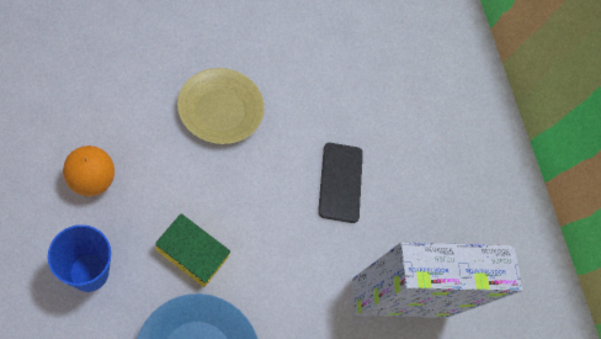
1. The box at x=436, y=280 closer than the plate at x=221, y=105? Answer yes or no.
yes
2. Depth reading at the spot at pixel x=304, y=61, in cm?
110.6 centimetres
3. Find the real distance, not the image one, between the cup at x=80, y=258 and the plate at x=221, y=105. (Unit: cm)
37.7 centimetres
4. Determine whether the cup at x=80, y=258 is positioned at a distance of less than 50 centimetres from the camera. Answer yes or no.
no
5. Guess how far the spot at pixel x=222, y=141 is from the lens. (Unit: cm)
97.3 centimetres
6. Next: the spot at pixel x=291, y=24 or the spot at pixel x=90, y=222, which is closer to the camera?
the spot at pixel x=90, y=222
7. Is the spot at pixel x=57, y=28 less than 70 centimetres out from the lens? Answer yes or no.
no
